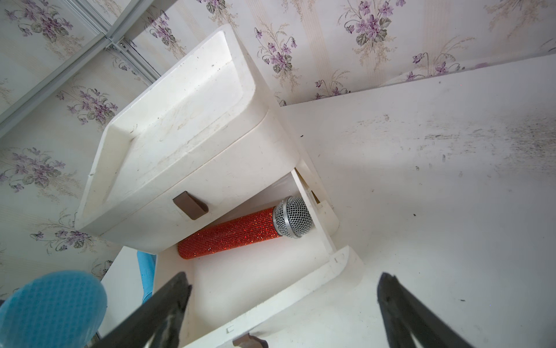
### tool tip to the red glitter microphone, distance please
Tell me briefly.
Something like 5.6 in.

